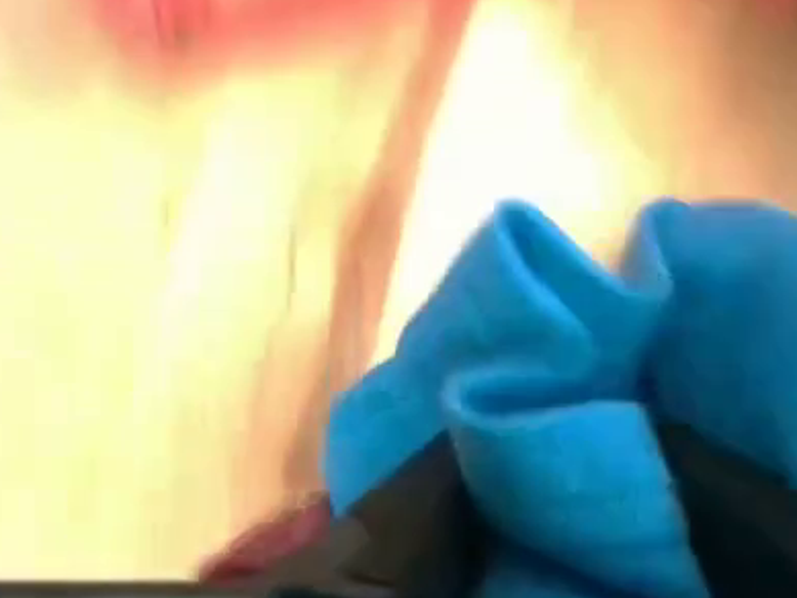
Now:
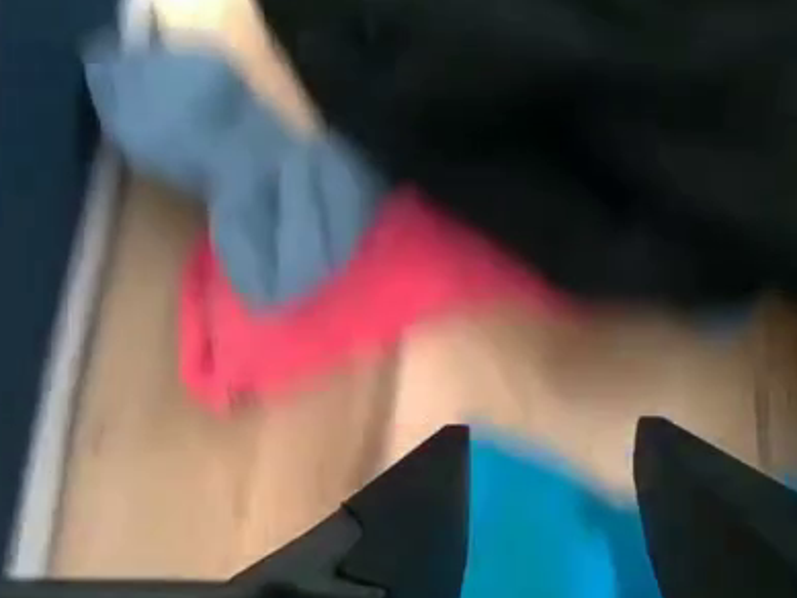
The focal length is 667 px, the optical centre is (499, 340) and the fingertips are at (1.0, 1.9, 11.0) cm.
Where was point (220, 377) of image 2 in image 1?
out of view
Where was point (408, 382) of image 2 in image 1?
[465, 72]
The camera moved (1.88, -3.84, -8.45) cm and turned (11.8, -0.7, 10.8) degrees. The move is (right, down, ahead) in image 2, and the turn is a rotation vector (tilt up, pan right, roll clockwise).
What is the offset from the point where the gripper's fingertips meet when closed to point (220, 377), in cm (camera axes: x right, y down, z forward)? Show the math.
In image 1: out of view, so can't triangulate
Depth by eye ≈ 22.1 cm
Right of the camera = (x - centre x) · depth / focal length = (220 - 499) · 22.1 / 667 = -9.2 cm
Down from the camera = (y - centre y) · depth / focal length = (377 - 340) · 22.1 / 667 = 1.2 cm
Offset = (right, down, depth) - fingertips = (-9.2, 1.2, 22.1) - (1.0, 1.9, 11.0) = (-10.2, -0.7, 11.1) cm
If I closed now, would that point be between the fingertips? no
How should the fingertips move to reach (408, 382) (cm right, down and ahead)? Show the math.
In image 1: (465, 72)
Lens distortion: small
With the camera's turn undone = (465, 72) rotated by (-11.8, 0.7, -10.8) degrees = (441, 230)
Disparity in y = 230 - 382 = -152 px
Pixels from centre = 230 - 340 = -110 px
Depth = (focal length · move down - pixels from centre · move ahead) / disparity = (667 · (-3.84) - (-110) · (-8.45)) / (-152) = (-2561.28 - 929.5) / (-152) = -3490.78 / (-152) = 23.0 cm
Right of the camera = (x - centre x) · depth / focal length = (408 - 499) · 23.0 / 667 = -3.1 cm
Down from the camera = (y - centre y) · depth / focal length = (382 - 340) · 23.0 / 667 = 1.4 cm
Offset = (right, down, depth) - fingertips = (-3.1, 1.4, 23.0) - (1.0, 1.9, 11.0) = (-4.1, -0.5, 12.0) cm
If I closed now, would that point be between the fingertips? no
